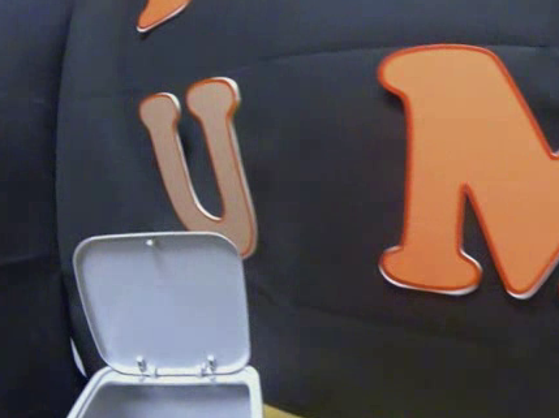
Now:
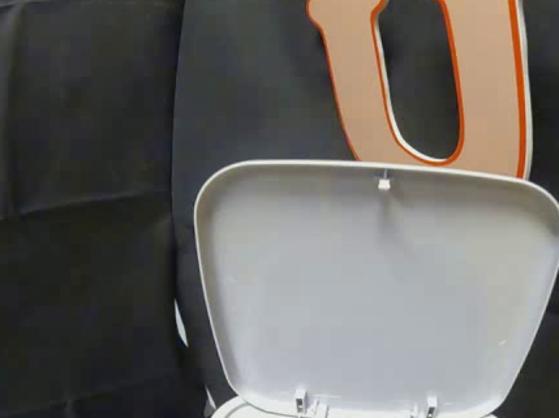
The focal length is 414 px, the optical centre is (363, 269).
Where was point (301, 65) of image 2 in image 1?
[139, 155]
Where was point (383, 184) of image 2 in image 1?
[150, 243]
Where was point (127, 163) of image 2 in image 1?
[27, 232]
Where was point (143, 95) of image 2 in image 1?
[35, 178]
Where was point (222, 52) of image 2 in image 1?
[87, 145]
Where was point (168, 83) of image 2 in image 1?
[52, 167]
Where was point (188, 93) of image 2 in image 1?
[66, 175]
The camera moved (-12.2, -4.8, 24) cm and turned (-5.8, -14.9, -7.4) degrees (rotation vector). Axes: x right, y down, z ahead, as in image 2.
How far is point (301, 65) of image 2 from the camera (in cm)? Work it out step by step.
Same point in image 1: (139, 155)
Lens distortion: too large to triangulate
Depth by eye ≈ 46.4 cm
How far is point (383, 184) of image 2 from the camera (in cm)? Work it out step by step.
Same point in image 1: (150, 243)
Lens distortion: too large to triangulate
Depth by eye ≈ 19.9 cm
